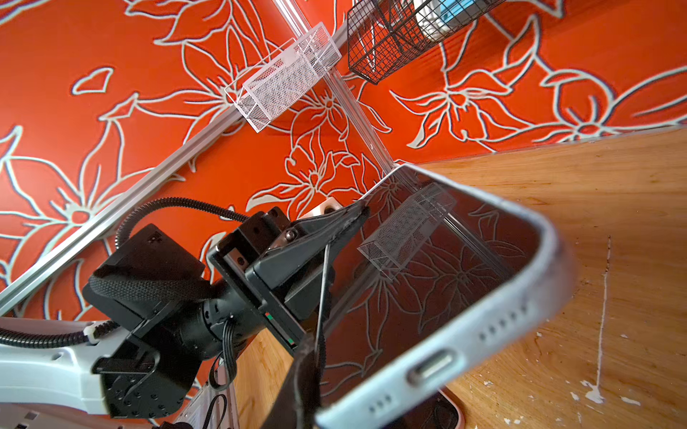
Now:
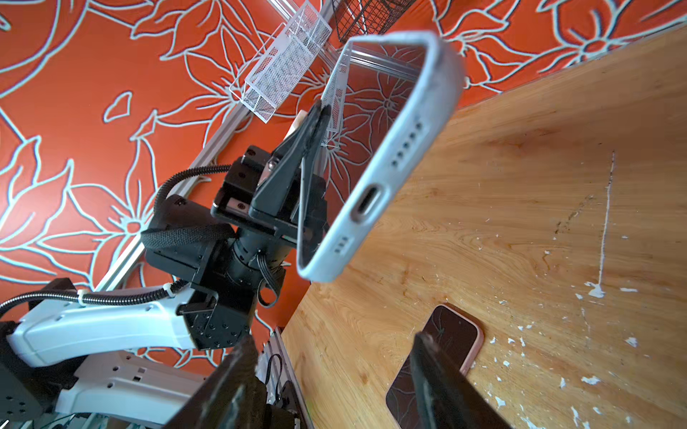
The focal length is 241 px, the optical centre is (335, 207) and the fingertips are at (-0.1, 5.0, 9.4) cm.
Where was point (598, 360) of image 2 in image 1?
out of view
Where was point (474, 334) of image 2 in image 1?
[455, 419]
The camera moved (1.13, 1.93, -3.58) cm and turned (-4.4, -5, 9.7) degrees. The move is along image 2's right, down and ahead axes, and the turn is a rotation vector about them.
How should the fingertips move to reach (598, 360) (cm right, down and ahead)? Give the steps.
In image 1: out of view, so can't triangulate
Depth: about 20.9 cm
Right of the camera: about 22.9 cm
Down from the camera: about 12.5 cm
Offset = (right, down, depth) - fingertips = (22.9, 12.5, 20.9) - (-0.1, 5.0, 9.4) = (23.0, 7.5, 11.5) cm
Between the fingers? no
